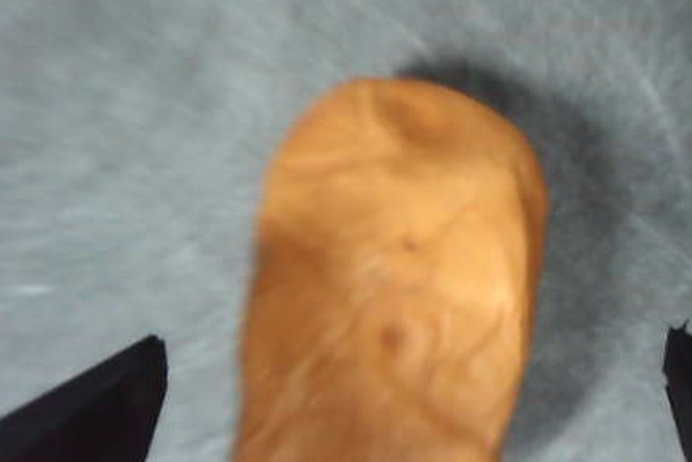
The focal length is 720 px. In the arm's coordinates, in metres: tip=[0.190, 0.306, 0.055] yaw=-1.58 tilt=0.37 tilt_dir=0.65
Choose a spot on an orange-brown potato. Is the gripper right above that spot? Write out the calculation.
Orange-brown potato: at (390, 316)
Going straight down, the gripper lands at: (420, 357)
Gap right in the image ≈ -0.005 m
Gap up in the image ≈ 0.007 m
Image right, in the arm's axes = (cos(yaw), sin(yaw)) = (cos(-1.58), sin(-1.58)) = (-0.009, -1.000)
Image up, in the arm's axes = (-sin(yaw), cos(yaw)) = (1.000, -0.009)
Move = gap right × image right + gap up × image up = -0.005 × (-0.009, -1.000) + 0.007 × (1.000, -0.009) = (0.007, 0.005) m
Goal = tip + move = (0.190, 0.306) + (0.007, 0.005) = (0.197, 0.311) m
Distance to move = √(0.007² + 0.005²) = 0.009 m
Lined up (within 0.02 m)? 0.009 < 0.02, so yes
